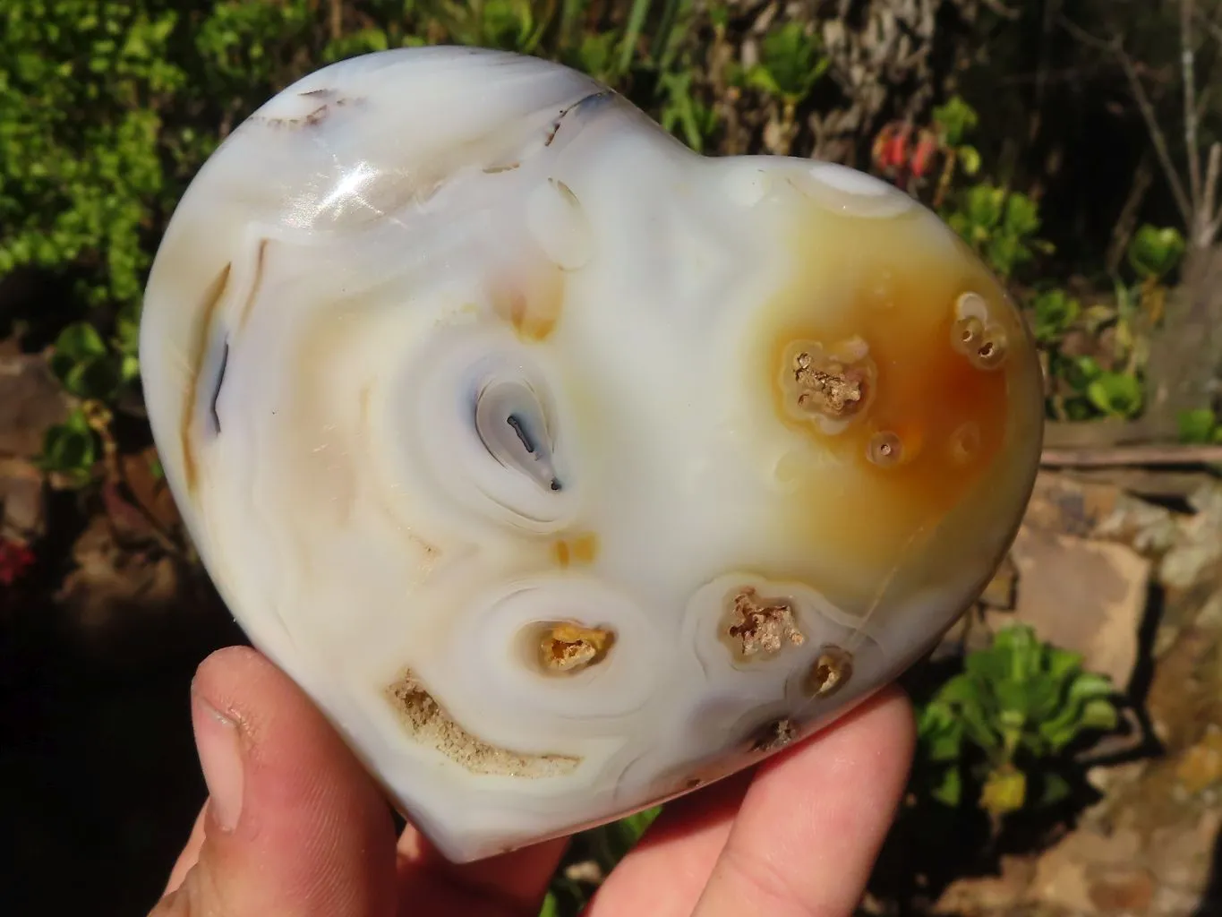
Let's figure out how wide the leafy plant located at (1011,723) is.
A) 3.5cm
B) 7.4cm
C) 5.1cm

B

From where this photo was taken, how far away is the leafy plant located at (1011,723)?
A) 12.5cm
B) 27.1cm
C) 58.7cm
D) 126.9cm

C

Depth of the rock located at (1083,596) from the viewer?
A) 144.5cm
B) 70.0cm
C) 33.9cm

B

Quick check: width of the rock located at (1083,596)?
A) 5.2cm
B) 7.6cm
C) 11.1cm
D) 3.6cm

B

